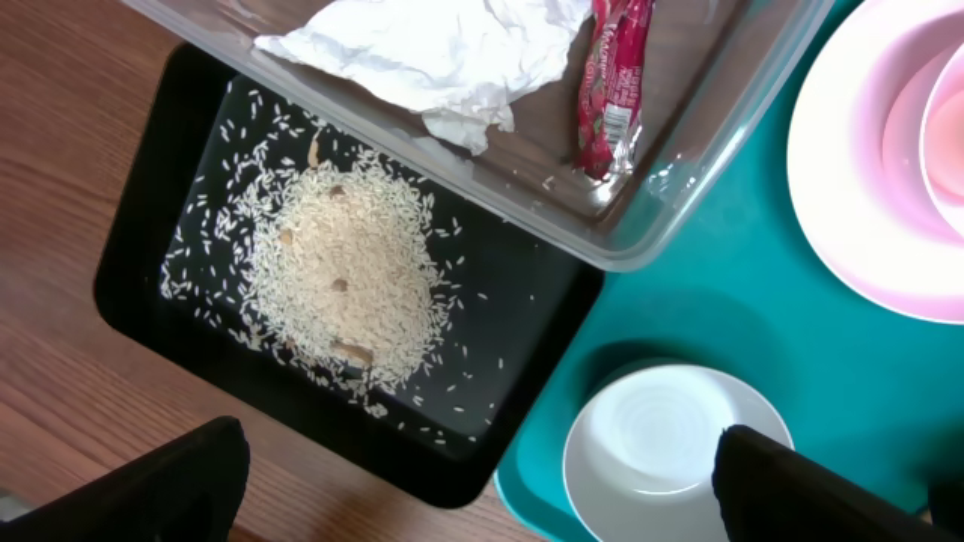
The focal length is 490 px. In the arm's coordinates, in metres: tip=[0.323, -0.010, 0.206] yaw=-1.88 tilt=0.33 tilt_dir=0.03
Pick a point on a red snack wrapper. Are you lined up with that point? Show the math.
Red snack wrapper: pixel (610, 91)
Spot straight below the gripper: (524, 273)
Offset right in the picture ≈ 0.043 m
Offset up in the picture ≈ 0.099 m
Picture right, in the arm's axes = (cos(yaw), sin(yaw)) = (cos(-1.88), sin(-1.88)) = (-0.304, -0.953)
Picture up, in the arm's axes = (-sin(yaw), cos(yaw)) = (0.953, -0.304)
Move = offset right * picture right + offset up * picture up = 0.043 * (-0.304, -0.953) + 0.099 * (0.953, -0.304) = (0.081, -0.071) m
New position = tip + move = (0.323, -0.010) + (0.081, -0.071) = (0.404, -0.081) m
Distance to move = sqrt(0.081^2 + (-0.071)^2) = 0.108 m
Lined up (within 0.02 m)? 0.108 >= 0.02, so no
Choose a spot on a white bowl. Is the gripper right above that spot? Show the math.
White bowl: pixel (651, 423)
Spot straight below the gripper: (524, 273)
Offset right in the picture ≈ 0.082 m
Offset up in the picture ≈ -0.092 m
Picture right, in the arm's axes = (cos(yaw), sin(yaw)) = (cos(-1.88), sin(-1.88)) = (-0.304, -0.953)
Picture up, in the arm's axes = (-sin(yaw), cos(yaw)) = (0.953, -0.304)
Move = offset right * picture right + offset up * picture up = 0.082 * (-0.304, -0.953) + (-0.092) * (0.953, -0.304) = (-0.113, -0.050) m
New position = tip + move = (0.323, -0.010) + (-0.113, -0.050) = (0.210, -0.060) m
Distance to move = sqrt((-0.113)^2 + (-0.050)^2) = 0.124 m
Lined up (within 0.02 m)? 0.124 >= 0.02, so no
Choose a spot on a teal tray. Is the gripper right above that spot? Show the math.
Teal tray: pixel (738, 306)
Spot straight below the gripper: (524, 273)
Offset right in the picture ≈ 0.128 m
Offset up in the picture ≈ -0.017 m
Picture right, in the arm's axes = (cos(yaw), sin(yaw)) = (cos(-1.88), sin(-1.88)) = (-0.304, -0.953)
Picture up, in the arm's axes = (-sin(yaw), cos(yaw)) = (0.953, -0.304)
Move = offset right * picture right + offset up * picture up = 0.128 * (-0.304, -0.953) + (-0.017) * (0.953, -0.304) = (-0.055, -0.117) m
New position = tip + move = (0.323, -0.010) + (-0.055, -0.117) = (0.268, -0.127) m
Distance to move = sqrt((-0.055)^2 + (-0.117)^2) = 0.129 m
Lined up (within 0.02 m)? 0.129 >= 0.02, so no
